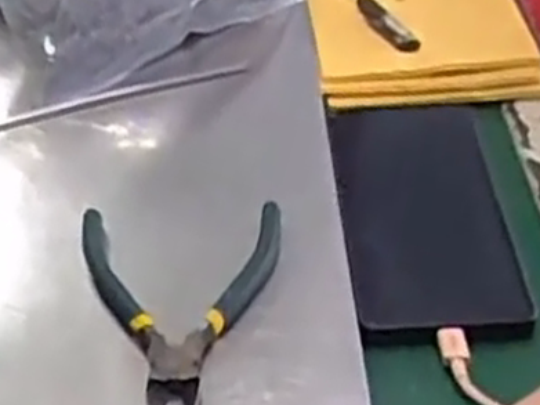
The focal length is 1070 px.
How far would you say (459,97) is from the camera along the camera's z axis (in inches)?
24.06

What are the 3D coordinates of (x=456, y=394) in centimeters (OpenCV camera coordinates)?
(7.9, 8.1, 45.2)

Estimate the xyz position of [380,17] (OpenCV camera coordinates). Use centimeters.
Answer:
(6.6, -11.2, 65.1)

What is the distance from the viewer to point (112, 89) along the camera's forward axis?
22.95 inches

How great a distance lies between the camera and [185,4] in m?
0.602

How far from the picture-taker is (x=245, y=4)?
64.0 centimetres

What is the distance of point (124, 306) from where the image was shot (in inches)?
17.38

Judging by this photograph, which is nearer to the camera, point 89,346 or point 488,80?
point 89,346

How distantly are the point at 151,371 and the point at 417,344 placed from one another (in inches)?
4.71

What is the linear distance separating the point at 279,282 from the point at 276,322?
23 millimetres

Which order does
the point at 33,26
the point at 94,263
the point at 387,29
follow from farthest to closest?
the point at 387,29
the point at 33,26
the point at 94,263

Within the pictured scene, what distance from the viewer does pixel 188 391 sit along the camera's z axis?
413 mm

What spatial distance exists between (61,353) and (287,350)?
93 mm

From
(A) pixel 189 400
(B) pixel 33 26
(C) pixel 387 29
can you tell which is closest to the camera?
(A) pixel 189 400

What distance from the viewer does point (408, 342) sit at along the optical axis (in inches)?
18.16

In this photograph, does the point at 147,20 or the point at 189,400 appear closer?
the point at 189,400

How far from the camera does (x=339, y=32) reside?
0.698m

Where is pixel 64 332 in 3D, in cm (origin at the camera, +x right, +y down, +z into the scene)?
(-8.6, 5.4, 44.0)

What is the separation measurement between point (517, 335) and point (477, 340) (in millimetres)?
17

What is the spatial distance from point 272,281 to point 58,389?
10.3 cm

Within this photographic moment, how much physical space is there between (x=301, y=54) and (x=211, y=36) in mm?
69

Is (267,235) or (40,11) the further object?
(40,11)

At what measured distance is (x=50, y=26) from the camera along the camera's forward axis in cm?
58.3
